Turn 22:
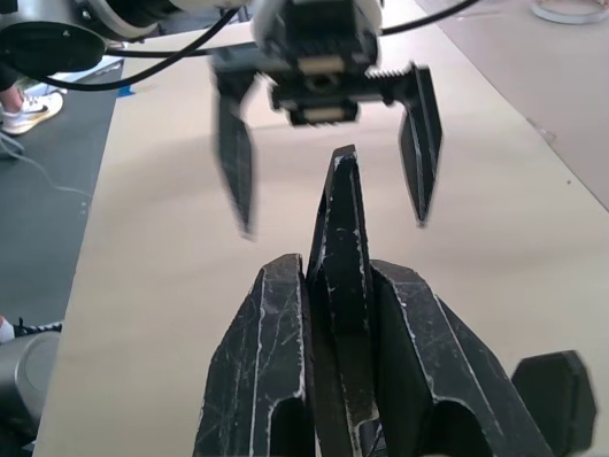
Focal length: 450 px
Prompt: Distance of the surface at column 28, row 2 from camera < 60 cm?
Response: yep

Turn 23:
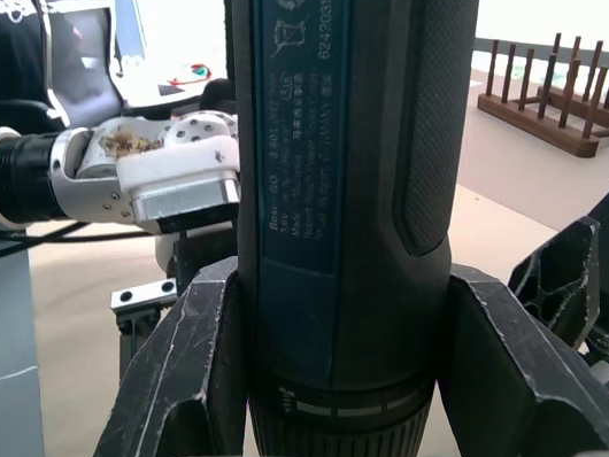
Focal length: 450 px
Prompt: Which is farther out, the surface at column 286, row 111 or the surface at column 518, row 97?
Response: Looks like the surface at column 518, row 97.

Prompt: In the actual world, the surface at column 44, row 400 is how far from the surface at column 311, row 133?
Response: It's about 27 cm.

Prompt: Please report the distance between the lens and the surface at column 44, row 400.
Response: The depth is 26 cm.

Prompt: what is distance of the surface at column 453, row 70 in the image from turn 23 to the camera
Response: Close to 6 cm.

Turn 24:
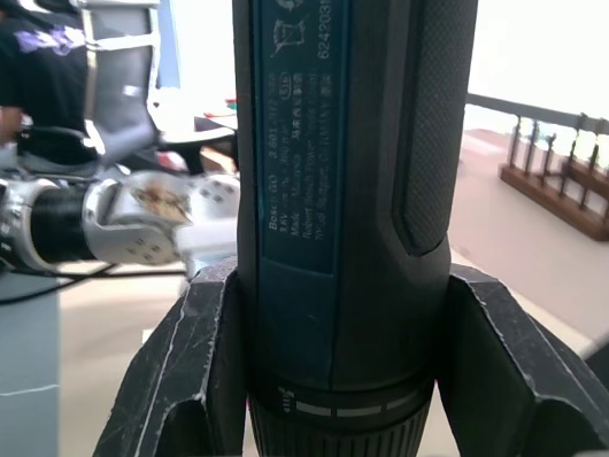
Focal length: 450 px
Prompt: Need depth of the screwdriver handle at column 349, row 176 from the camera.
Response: I'd estimate 6 cm.

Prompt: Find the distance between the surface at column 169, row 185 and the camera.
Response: Depth: 36 cm.

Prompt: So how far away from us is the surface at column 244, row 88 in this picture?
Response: 6 cm.

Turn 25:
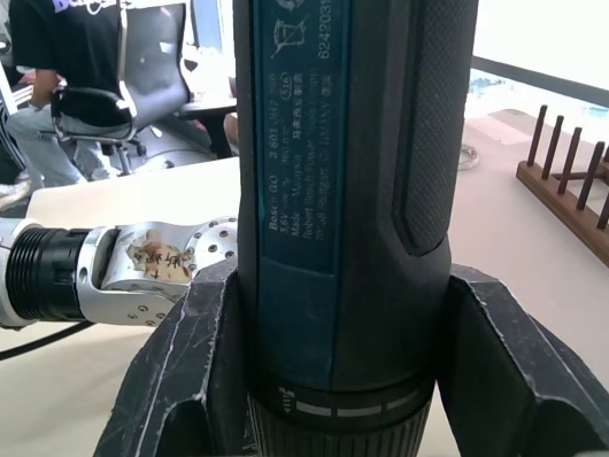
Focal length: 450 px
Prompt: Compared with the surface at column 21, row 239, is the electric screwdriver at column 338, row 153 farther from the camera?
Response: nope

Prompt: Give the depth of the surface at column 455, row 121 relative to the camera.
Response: Close to 7 cm.

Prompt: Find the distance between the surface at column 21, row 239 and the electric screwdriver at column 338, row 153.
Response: It's about 28 cm.

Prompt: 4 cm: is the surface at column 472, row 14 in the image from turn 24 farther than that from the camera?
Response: yep

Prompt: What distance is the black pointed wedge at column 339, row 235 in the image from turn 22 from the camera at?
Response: I'd estimate 8 cm.

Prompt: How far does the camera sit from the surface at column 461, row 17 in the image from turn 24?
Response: The surface at column 461, row 17 in the image from turn 24 sits about 6 cm away.

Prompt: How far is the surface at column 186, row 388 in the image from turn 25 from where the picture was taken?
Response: About 6 cm from the camera.

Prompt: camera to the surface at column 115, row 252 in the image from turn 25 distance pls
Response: 27 cm, roughly.

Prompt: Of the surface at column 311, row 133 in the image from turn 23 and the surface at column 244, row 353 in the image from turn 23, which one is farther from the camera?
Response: I think the surface at column 244, row 353 in the image from turn 23.

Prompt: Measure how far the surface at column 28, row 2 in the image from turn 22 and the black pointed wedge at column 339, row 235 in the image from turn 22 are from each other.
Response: Around 29 cm, point to point.

